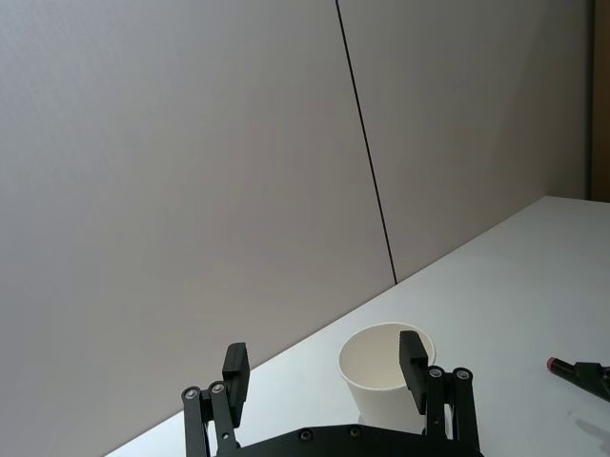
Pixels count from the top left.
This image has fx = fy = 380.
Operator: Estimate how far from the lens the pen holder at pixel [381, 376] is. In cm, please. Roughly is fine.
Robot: 38 cm
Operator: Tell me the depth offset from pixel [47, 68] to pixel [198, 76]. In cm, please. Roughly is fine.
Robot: 7 cm
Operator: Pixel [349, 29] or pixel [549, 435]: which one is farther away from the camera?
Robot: Pixel [349, 29]
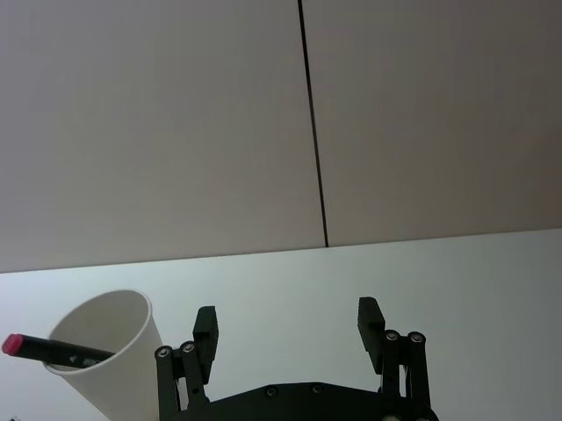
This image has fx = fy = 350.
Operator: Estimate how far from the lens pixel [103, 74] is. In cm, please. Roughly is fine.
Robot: 42 cm
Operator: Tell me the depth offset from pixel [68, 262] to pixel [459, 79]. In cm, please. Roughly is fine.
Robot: -20 cm
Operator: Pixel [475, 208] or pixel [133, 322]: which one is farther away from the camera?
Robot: Pixel [475, 208]
